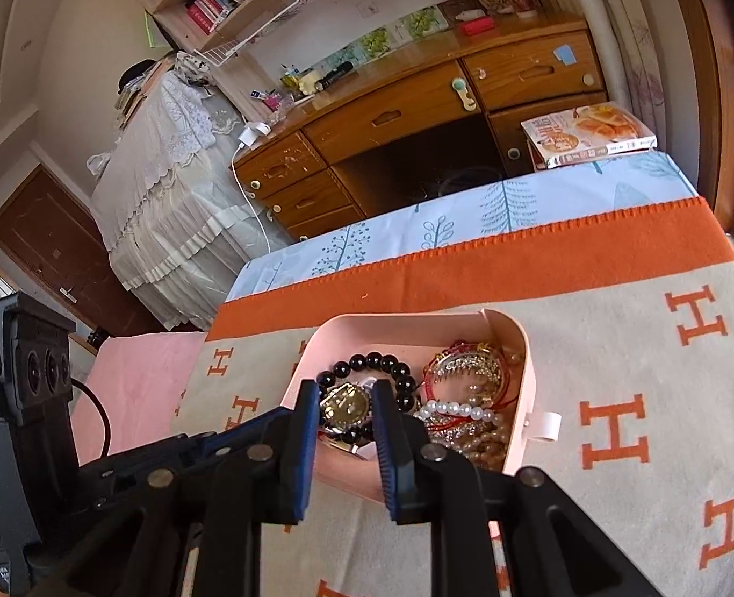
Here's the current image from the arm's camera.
Question: How far away from the viewer does the spot at pixel x=285, y=115 sit, in centimeters? Digits only.
Answer: 105.4

Question: Straight-line distance, the spot at pixel x=327, y=246 to the spot at pixel x=285, y=115, in centimeters? Digits only.
Answer: 88.8

Question: Answer this for the image: the spot at pixel x=535, y=250 closer to the camera than the spot at pixel x=364, y=41? Write 1 for yes and 0 for no.
Answer: 1

Question: Which is farther from the spot the photo was taken from, the spot at pixel x=207, y=396 or the spot at pixel x=146, y=236?
Answer: spot at pixel x=146, y=236

